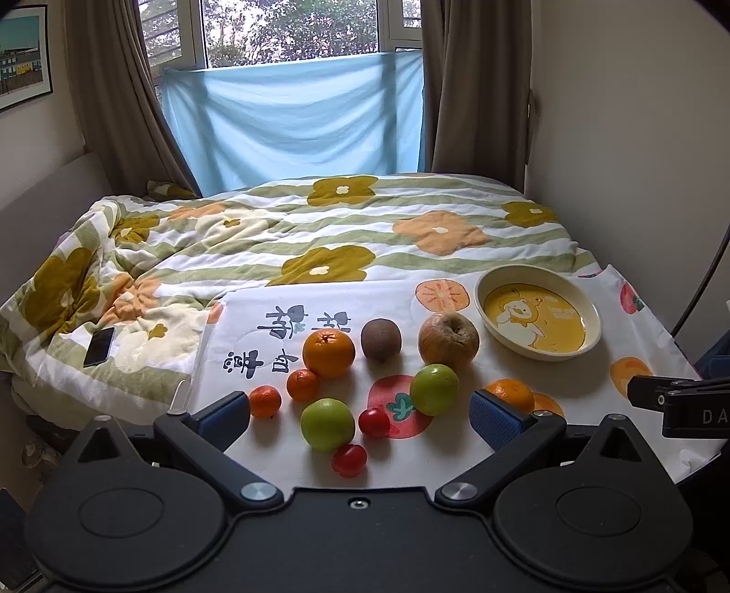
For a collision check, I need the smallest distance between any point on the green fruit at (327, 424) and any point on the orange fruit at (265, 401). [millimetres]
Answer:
46 mm.
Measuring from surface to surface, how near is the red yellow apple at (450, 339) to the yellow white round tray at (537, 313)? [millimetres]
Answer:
37 mm.
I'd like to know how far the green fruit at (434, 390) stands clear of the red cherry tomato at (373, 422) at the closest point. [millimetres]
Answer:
31 mm.
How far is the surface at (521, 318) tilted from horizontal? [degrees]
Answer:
1 deg.
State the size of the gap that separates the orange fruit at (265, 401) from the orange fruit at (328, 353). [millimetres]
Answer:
44 mm.
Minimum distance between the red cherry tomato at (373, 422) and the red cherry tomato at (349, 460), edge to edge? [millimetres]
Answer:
18 mm.
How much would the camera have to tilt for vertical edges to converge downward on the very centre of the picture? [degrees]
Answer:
51 deg.
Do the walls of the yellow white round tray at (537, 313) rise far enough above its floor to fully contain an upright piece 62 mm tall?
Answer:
No.
